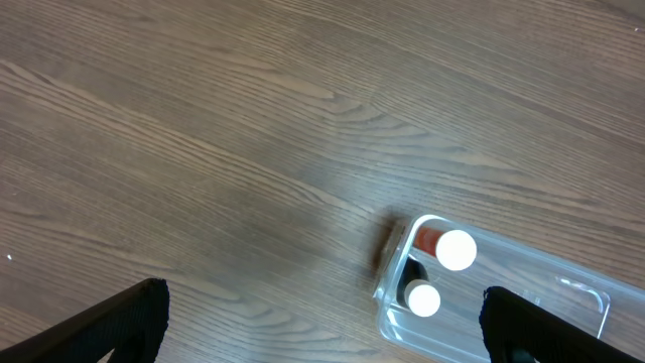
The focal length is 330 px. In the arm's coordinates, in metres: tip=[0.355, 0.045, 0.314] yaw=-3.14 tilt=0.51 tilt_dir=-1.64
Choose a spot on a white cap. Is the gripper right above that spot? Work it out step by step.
White cap: at (456, 243)
Spot straight below the gripper: (311, 223)
Gap right in the picture ≈ 0.123 m
Gap up in the picture ≈ -0.007 m
Picture right, in the arm's axes = (cos(yaw), sin(yaw)) = (cos(-3.14), sin(-3.14)) = (-1.000, -0.002)
Picture up, in the arm's axes = (-sin(yaw), cos(yaw)) = (0.002, -1.000)
Move = gap right × picture right + gap up × picture up = 0.123 × (-1.000, -0.002) + (-0.007) × (0.002, -1.000) = (-0.123, 0.007) m
Goal = tip + move = (0.355, 0.045) + (-0.123, 0.007) = (0.232, 0.052) m
Distance to move = √((-0.123)² + 0.007²) = 0.123 m
Lined up (within 0.02 m)? 0.123 ≥ 0.02, so no
